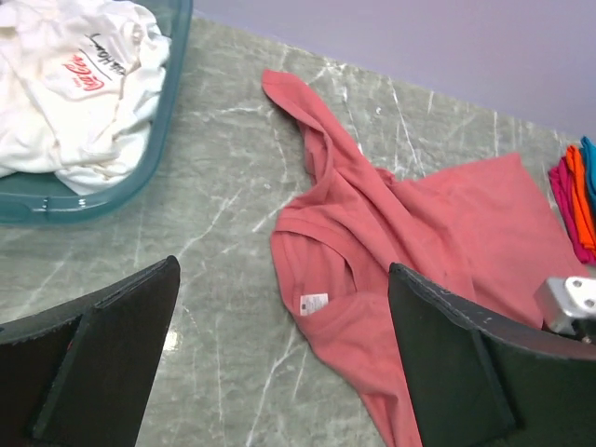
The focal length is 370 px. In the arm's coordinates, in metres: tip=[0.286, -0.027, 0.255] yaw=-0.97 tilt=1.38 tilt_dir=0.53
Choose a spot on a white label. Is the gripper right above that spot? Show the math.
White label: pixel (311, 303)
Spot straight below the gripper: (205, 353)
Gap right in the image ≈ 0.107 m
Gap up in the image ≈ 0.059 m
Image right, in the arm's axes = (cos(yaw), sin(yaw)) = (cos(-0.97), sin(-0.97)) = (0.565, -0.825)
Image up, in the arm's axes = (-sin(yaw), cos(yaw)) = (0.825, 0.565)
Move = gap right × image right + gap up × image up = 0.107 × (0.565, -0.825) + 0.059 × (0.825, 0.565) = (0.109, -0.055) m
Goal = tip + move = (0.286, -0.027) + (0.109, -0.055) = (0.395, -0.082) m
Distance to move = √(0.109² + (-0.055)²) = 0.122 m
Lined up (within 0.02 m)? 0.122 ≥ 0.02, so no
